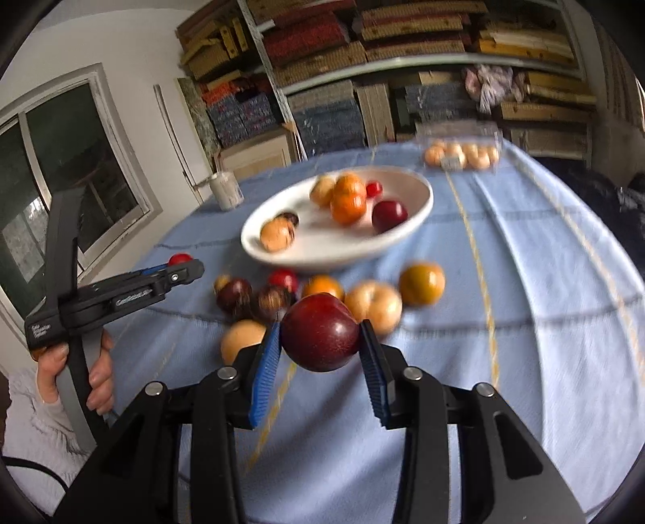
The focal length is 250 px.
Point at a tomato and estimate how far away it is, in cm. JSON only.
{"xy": [281, 277], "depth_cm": 24.1}
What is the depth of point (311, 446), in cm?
13.1
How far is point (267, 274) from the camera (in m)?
0.298
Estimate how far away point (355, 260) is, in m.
0.236
